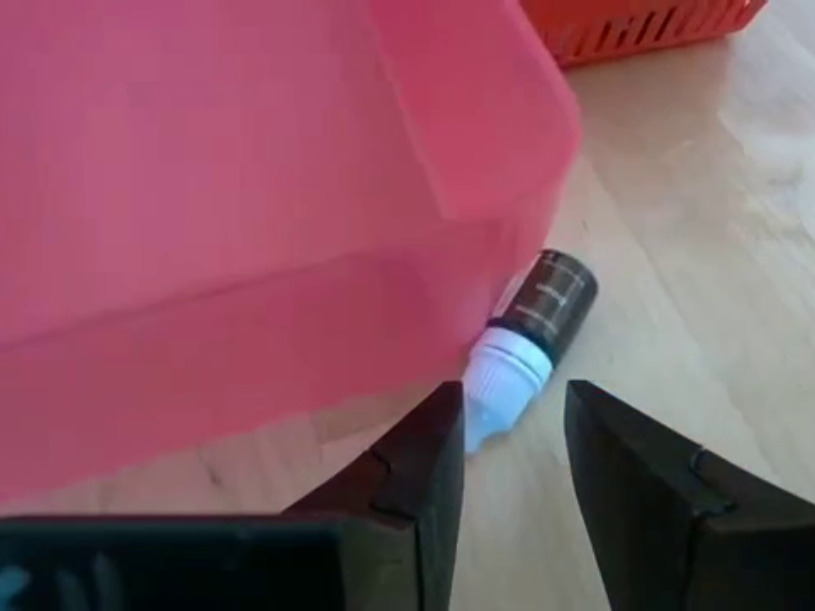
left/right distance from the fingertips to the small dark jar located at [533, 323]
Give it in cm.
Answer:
0.6 right
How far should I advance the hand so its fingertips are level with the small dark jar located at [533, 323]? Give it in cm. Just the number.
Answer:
1.8
